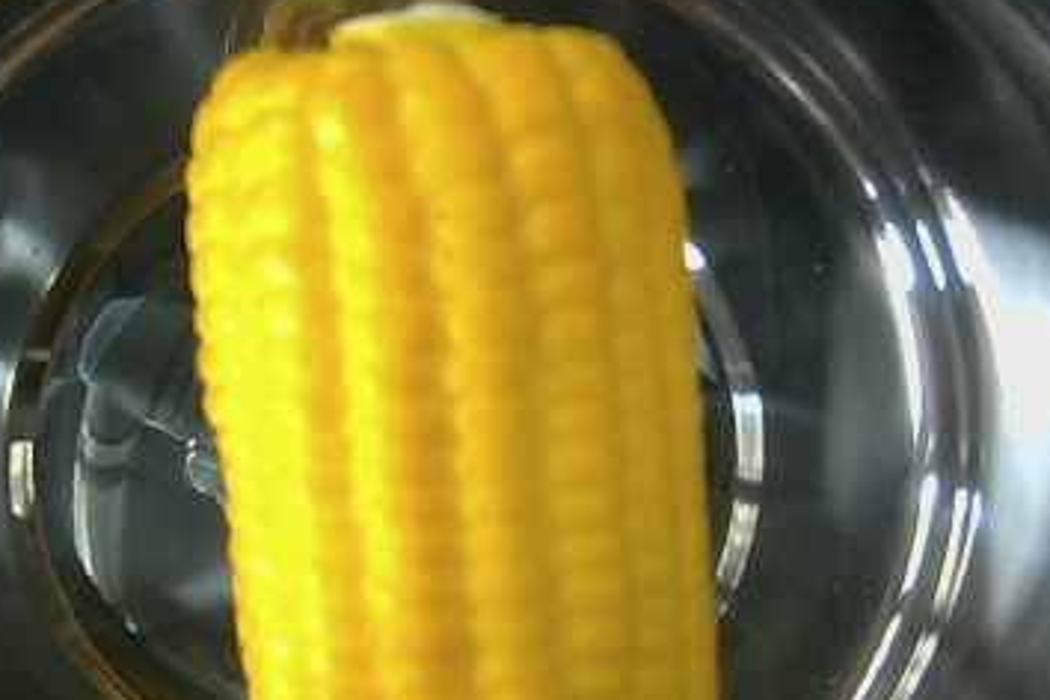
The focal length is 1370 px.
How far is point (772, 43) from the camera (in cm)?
20.3
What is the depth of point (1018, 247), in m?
0.197
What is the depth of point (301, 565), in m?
0.141
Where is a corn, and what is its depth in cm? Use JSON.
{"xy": [437, 206], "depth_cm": 13.5}
